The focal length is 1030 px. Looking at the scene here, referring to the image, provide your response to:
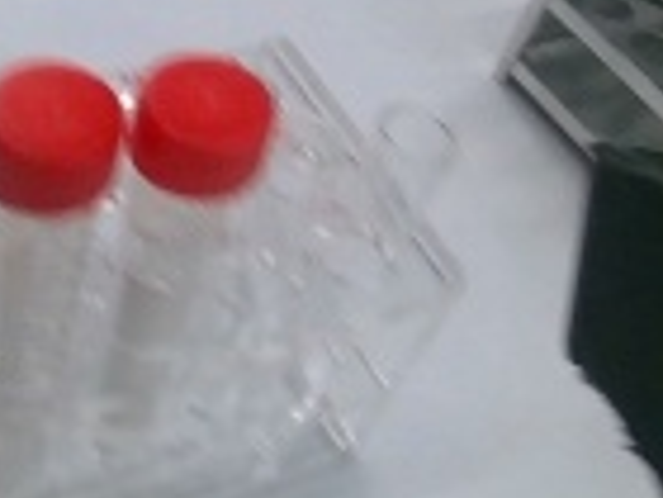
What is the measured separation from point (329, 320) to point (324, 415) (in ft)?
0.165

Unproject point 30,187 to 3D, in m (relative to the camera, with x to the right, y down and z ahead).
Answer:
(-0.041, -0.008, 0.135)

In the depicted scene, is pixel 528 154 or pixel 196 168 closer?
pixel 196 168

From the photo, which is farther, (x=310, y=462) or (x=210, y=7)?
(x=210, y=7)

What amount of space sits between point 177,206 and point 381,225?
7.8 centimetres

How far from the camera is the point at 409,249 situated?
22.1 centimetres

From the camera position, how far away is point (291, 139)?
230mm

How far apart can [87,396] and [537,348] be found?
0.163 m

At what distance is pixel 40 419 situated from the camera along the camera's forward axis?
0.181 meters

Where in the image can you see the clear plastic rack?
(338,320)

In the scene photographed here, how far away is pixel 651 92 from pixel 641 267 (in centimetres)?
25.3

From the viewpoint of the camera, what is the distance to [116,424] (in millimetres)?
200

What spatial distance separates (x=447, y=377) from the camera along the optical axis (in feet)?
0.963

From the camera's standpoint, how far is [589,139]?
0.361 metres

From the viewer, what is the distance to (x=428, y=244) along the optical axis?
0.222m

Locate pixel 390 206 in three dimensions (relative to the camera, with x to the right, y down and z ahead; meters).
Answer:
(0.012, -0.009, 0.226)

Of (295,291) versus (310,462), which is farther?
(310,462)

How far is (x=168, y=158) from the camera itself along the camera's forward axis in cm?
14.5
